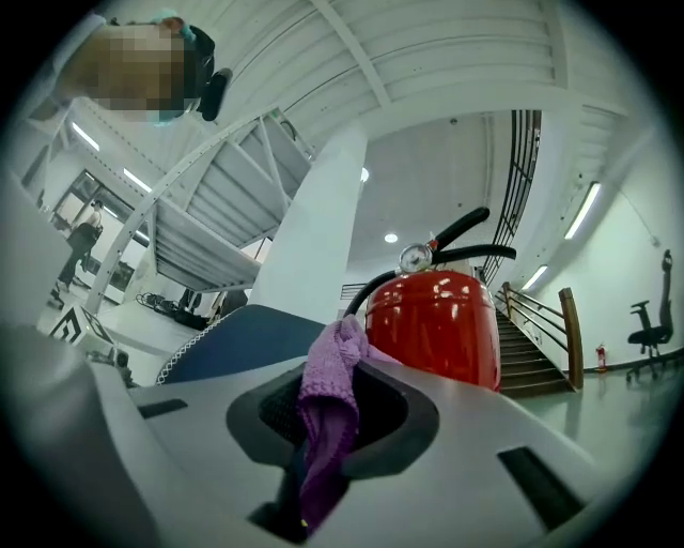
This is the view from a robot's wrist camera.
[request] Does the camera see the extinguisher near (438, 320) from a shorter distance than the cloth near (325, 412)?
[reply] no
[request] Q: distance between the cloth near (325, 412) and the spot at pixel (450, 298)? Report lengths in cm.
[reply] about 10.8 cm
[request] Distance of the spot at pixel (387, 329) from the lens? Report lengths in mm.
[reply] about 116 mm
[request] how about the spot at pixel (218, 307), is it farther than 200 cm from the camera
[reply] yes
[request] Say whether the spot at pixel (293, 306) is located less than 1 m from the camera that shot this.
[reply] yes
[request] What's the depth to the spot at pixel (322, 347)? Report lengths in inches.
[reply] about 3.8 in
